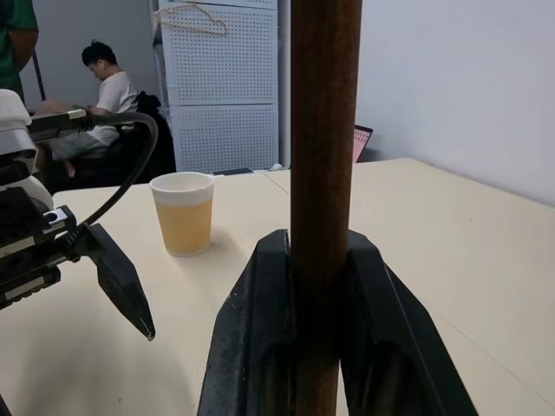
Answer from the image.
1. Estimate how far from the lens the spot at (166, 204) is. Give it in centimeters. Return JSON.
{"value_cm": 39.6}
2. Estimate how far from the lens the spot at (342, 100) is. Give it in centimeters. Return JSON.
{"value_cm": 6.4}
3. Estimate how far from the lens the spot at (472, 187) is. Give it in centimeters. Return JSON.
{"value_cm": 66.3}
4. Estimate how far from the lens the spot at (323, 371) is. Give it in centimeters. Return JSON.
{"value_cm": 7.8}
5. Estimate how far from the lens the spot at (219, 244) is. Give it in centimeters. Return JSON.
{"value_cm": 44.5}
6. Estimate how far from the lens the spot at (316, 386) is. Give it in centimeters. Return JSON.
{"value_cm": 7.9}
